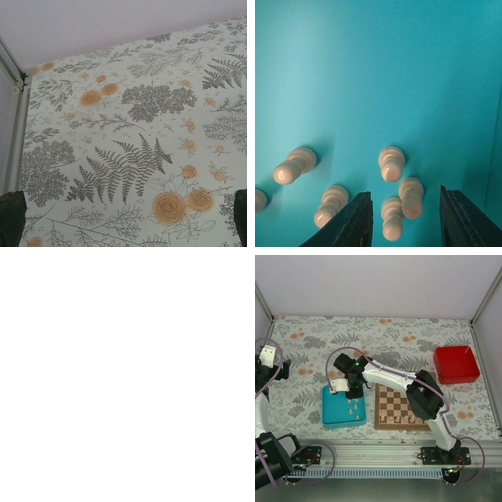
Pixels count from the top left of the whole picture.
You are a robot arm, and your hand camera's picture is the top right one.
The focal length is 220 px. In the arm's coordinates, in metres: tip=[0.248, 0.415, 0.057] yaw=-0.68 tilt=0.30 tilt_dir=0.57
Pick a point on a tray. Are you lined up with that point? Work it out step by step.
Tray: at (342, 77)
Spot straight below the gripper: (404, 168)
Gap right in the image ≈ -0.036 m
Gap up in the image ≈ 0.057 m
Image right, in the arm's axes = (cos(yaw), sin(yaw)) = (cos(-0.68), sin(-0.68)) = (0.778, -0.629)
Image up, in the arm's axes = (-sin(yaw), cos(yaw)) = (0.629, 0.778)
Move = gap right × image right + gap up × image up = -0.036 × (0.778, -0.629) + 0.057 × (0.629, 0.778) = (0.008, 0.067) m
Goal = tip + move = (0.248, 0.415) + (0.008, 0.067) = (0.256, 0.482) m
Distance to move = √(0.008² + 0.067²) = 0.067 m
Lined up (within 0.02 m)? 0.067 ≥ 0.02, so no
